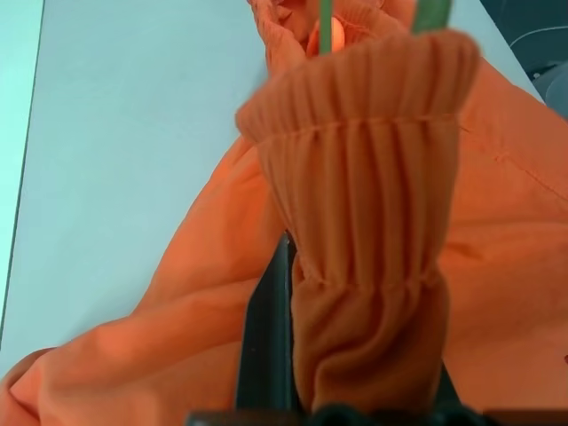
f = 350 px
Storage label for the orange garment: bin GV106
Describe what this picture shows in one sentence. A gripper is holding up a gathered, elasticated part of an orange garment that is spread over a pale, smooth surface.
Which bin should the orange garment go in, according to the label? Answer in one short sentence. It should go in bin GV106.
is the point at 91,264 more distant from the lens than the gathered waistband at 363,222 yes
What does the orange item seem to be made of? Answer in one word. Fabric
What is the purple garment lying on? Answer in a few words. The garment is orange; a pale surface.
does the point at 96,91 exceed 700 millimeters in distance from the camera no
